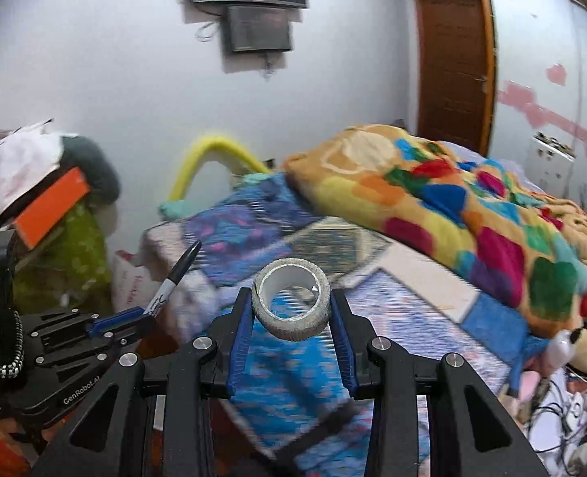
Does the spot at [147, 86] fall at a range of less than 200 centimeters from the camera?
yes
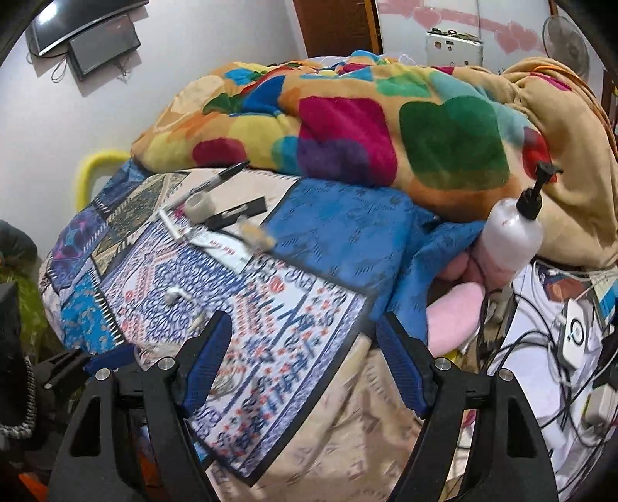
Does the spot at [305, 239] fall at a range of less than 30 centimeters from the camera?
yes
